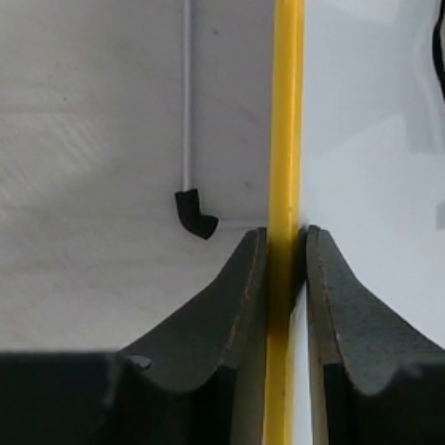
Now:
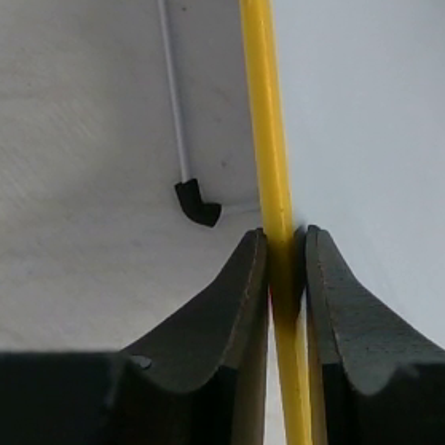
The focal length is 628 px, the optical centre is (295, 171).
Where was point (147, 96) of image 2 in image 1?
[176, 115]
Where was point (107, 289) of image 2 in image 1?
[129, 303]
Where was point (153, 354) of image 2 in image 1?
on the gripper
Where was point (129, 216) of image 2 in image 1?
[154, 232]
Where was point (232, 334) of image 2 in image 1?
on the gripper
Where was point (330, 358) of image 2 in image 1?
on the gripper
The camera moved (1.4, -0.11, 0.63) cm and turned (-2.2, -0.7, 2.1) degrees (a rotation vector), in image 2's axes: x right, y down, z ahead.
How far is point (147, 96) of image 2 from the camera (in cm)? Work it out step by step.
Match in image 1: (176, 115)
Lens distortion: small
Without the rotation = (176, 115) rotated by (2.2, 0.7, -2.1) degrees = (181, 95)
Shift in x = 181 − 147 = 34 px
Pixels from centre = 181 − 295 = -114 px
Depth = (focal length × move right − pixels from centre × move ahead) / shift = (628 × 1.4 − (-114) × 0.63) / 34 = (879.2 − (-71.82)) / 34 = 951.02 / 34 = 28.0 cm
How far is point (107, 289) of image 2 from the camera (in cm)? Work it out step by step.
Match in image 1: (129, 303)
Lens distortion: small
Without the rotation = (129, 303) rotated by (2.2, 0.7, -2.1) degrees = (143, 283)
Shift in x = 143 − 107 = 36 px
Pixels from centre = 143 − 295 = -152 px
Depth = (focal length × move right − pixels from centre × move ahead) / shift = (628 × 1.4 − (-152) × 0.63) / 36 = (879.2 − (-95.76)) / 36 = 974.96 / 36 = 27.1 cm
